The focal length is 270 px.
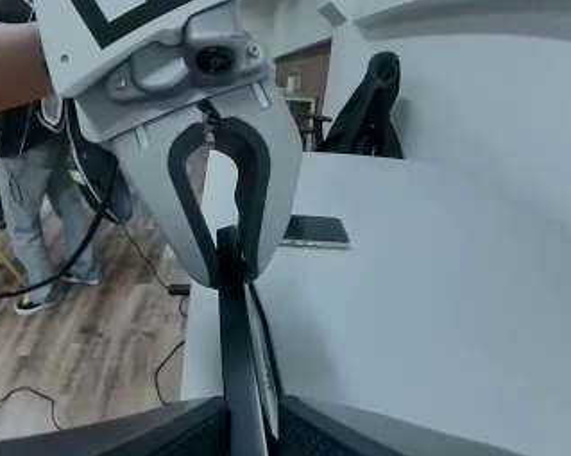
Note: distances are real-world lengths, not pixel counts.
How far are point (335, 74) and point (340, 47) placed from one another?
0.254 m

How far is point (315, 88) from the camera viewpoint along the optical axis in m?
3.615

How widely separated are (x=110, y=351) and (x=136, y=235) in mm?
948

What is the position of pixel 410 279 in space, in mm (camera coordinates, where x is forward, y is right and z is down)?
(289, 143, 56)

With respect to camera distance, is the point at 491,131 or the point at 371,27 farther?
the point at 371,27

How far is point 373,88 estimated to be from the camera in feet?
4.583

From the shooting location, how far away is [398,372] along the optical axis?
0.188 m

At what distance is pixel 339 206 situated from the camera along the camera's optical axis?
43.8 centimetres

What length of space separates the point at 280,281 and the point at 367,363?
118mm

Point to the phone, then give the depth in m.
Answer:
(314,233), 0.355 m

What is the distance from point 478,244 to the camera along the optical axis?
0.373 m

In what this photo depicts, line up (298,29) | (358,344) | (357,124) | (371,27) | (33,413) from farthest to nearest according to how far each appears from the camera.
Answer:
1. (298,29)
2. (371,27)
3. (357,124)
4. (33,413)
5. (358,344)

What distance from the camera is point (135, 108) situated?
0.122 m

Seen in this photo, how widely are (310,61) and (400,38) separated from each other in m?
2.530

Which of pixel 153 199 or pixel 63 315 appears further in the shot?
pixel 63 315

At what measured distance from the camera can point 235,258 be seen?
6.33 inches

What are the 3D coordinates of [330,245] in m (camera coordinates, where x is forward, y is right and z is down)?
(0.334, 0.056, 0.022)

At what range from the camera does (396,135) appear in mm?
1631
